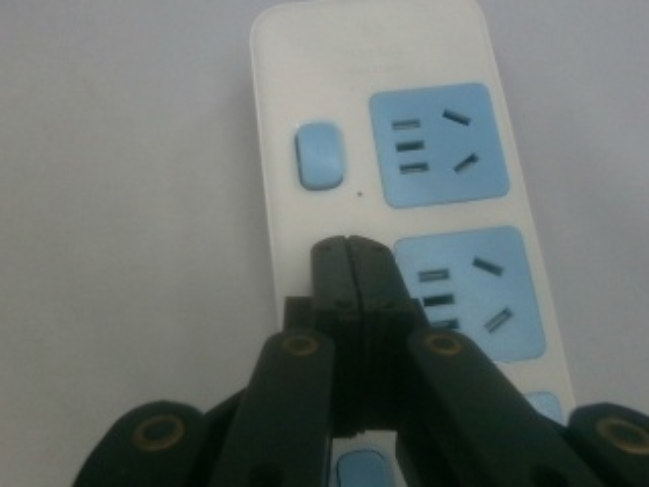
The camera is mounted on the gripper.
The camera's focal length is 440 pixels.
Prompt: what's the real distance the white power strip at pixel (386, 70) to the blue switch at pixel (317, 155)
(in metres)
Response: About 0.034 metres

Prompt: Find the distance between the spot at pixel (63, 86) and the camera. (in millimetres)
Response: About 153 millimetres

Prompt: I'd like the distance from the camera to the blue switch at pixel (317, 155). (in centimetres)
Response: About 11.9 centimetres

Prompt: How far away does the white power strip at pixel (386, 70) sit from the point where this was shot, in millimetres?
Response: About 127 millimetres

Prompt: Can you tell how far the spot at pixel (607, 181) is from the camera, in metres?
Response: About 0.155 metres

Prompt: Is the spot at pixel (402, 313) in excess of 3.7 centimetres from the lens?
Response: Yes

